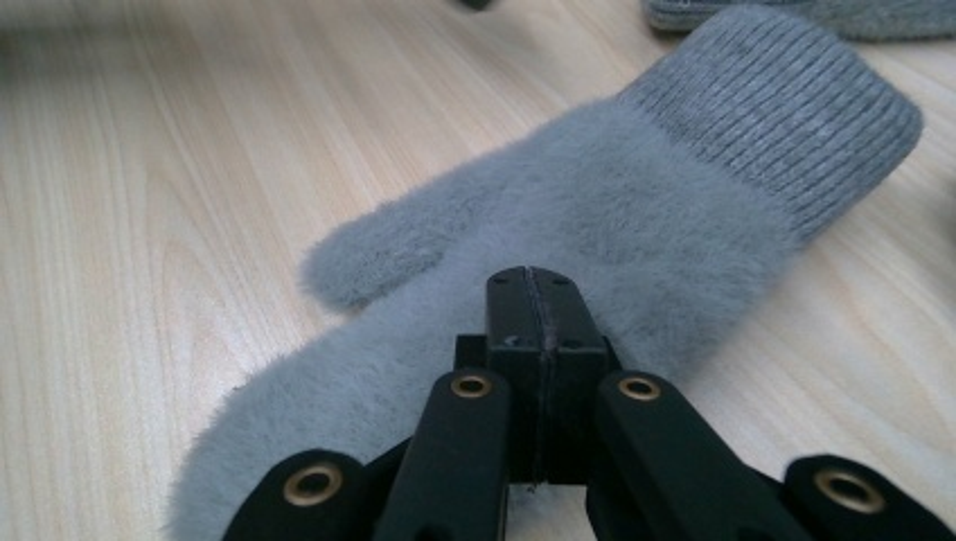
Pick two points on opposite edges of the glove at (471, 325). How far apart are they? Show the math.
Actual span: about 23.9 cm
Edges: (172, 494), (890, 89)
Span in the image = sqrt((890 - 172)^2 + (494 - 89)^2) = 824 px
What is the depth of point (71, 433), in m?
0.15
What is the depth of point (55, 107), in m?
0.23
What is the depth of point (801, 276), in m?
0.16
